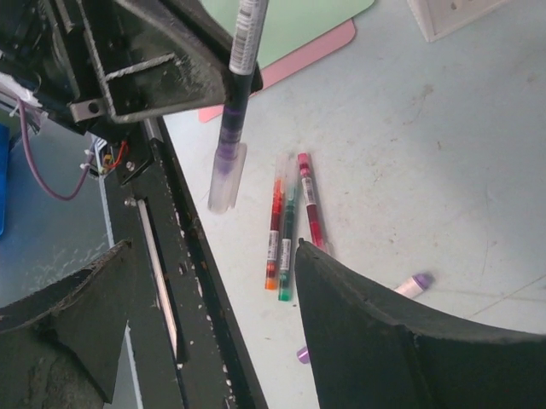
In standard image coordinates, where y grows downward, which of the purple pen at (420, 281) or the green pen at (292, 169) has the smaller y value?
the green pen
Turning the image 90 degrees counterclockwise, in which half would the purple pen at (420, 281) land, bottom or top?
top
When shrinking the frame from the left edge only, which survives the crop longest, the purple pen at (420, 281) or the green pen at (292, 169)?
the purple pen
